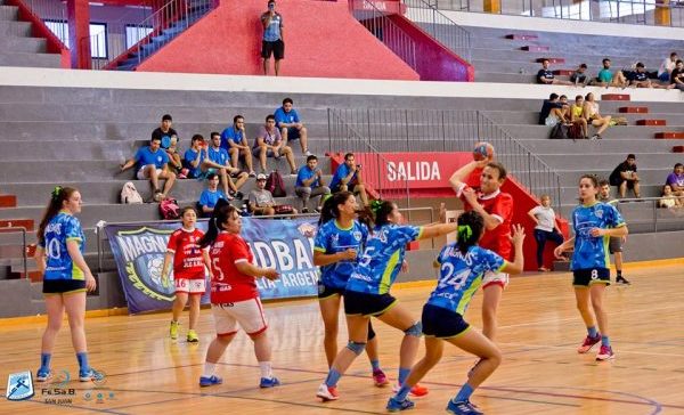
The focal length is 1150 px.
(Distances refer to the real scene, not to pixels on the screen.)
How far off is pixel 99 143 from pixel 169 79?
3473 mm

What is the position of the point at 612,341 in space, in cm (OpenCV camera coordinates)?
(317, 157, 1350)

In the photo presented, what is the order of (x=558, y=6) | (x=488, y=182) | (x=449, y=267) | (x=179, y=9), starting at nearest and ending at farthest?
(x=449, y=267) → (x=488, y=182) → (x=179, y=9) → (x=558, y=6)

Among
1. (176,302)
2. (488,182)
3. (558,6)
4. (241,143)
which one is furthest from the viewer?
(558,6)

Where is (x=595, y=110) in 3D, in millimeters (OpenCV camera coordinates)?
(7351, -2825, 33469)

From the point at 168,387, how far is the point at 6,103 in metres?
15.2

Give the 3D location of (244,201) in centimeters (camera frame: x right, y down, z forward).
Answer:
(-202, -13, 2392)

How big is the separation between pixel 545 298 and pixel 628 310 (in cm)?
304

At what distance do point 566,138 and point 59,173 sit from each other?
590 inches

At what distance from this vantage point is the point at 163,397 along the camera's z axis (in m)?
10.6

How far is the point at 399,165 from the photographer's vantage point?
90.6ft

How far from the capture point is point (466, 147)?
30078mm

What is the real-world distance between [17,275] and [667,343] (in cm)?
1184

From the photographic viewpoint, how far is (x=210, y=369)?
1115 cm

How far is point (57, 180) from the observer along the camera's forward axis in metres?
23.5

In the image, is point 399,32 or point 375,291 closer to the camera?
point 375,291

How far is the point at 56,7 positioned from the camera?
3089 centimetres

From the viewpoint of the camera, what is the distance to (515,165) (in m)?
30.3

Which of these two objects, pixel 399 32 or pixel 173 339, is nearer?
pixel 173 339

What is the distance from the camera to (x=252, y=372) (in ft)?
39.9

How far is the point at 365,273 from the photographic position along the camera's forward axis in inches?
383

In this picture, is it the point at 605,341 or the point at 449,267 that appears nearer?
the point at 449,267

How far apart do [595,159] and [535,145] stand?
190cm
